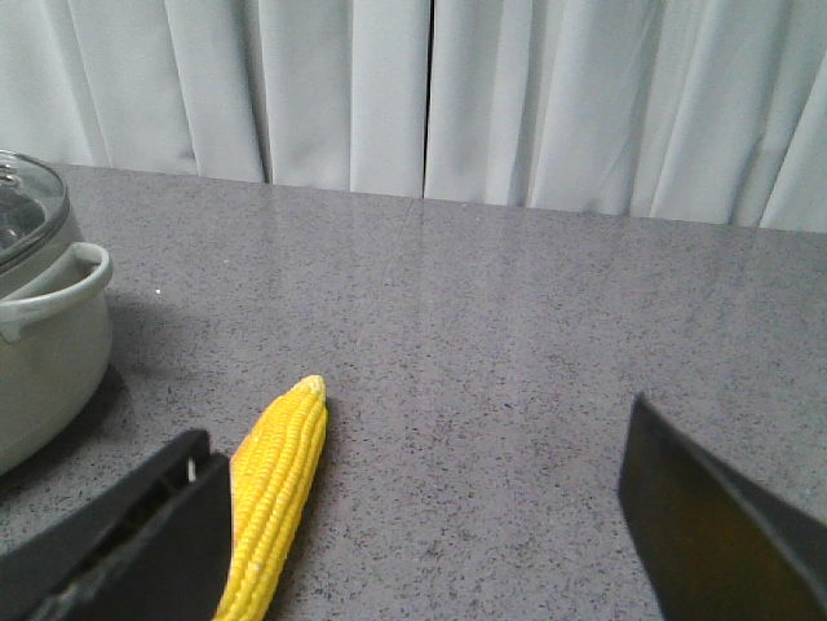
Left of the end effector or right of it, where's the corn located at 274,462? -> Left
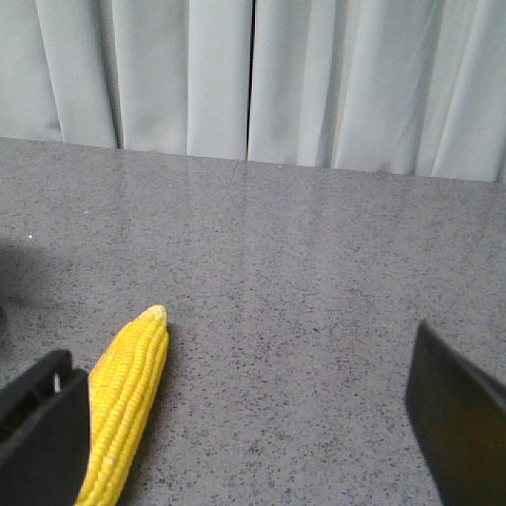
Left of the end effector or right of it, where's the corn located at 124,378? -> Left
